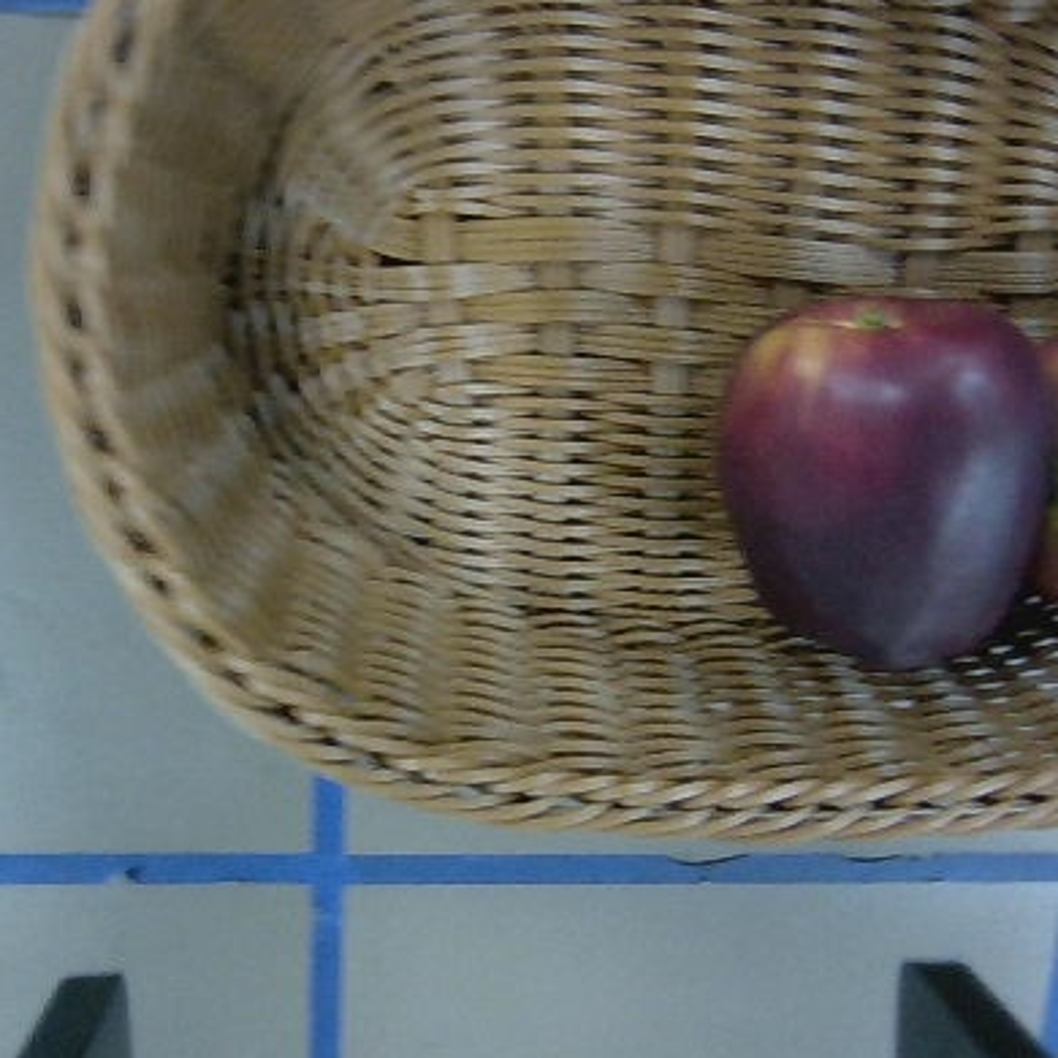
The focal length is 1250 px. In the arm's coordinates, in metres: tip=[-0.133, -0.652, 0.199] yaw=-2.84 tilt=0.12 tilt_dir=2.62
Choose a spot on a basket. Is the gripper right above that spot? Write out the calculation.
Basket: pixel (435, 191)
Spot straight below the gripper: (411, 662)
Gap right in the picture: about 0.010 m
Gap up in the picture: about 0.118 m
Picture right, in the arm's axes = (cos(yaw), sin(yaw)) = (cos(-2.84), sin(-2.84)) = (-0.955, -0.297)
Picture up, in the arm's axes = (-sin(yaw), cos(yaw)) = (0.297, -0.955)
Move = gap right * picture right + gap up * picture up = 0.010 * (-0.955, -0.297) + 0.118 * (0.297, -0.955) = (0.025, -0.116) m
Target = tip + move = (-0.133, -0.652) + (0.025, -0.116) = (-0.108, -0.768) m
Distance to move = sqrt(0.025^2 + (-0.116)^2) = 0.119 m
Lined up (within 0.02 m)? 0.119 >= 0.02, so no
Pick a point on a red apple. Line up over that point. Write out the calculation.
Red apple: pixel (885, 421)
Spot straight below the gripper: (411, 662)
Gap right in the picture: about 0.106 m
Gap up in the picture: about 0.062 m
Picture right, in the arm's axes = (cos(yaw), sin(yaw)) = (cos(-2.84), sin(-2.84)) = (-0.955, -0.297)
Picture up, in the arm's axes = (-sin(yaw), cos(yaw)) = (0.297, -0.955)
Move = gap right * picture right + gap up * picture up = 0.106 * (-0.955, -0.297) + 0.062 * (0.297, -0.955) = (-0.083, -0.091) m
Target = tip + move = (-0.133, -0.652) + (-0.083, -0.091) = (-0.216, -0.743) m
Distance to move = sqrt((-0.083)^2 + (-0.091)^2) = 0.123 m
Already lined up (within 0.02 m)? 0.123 >= 0.02, so no
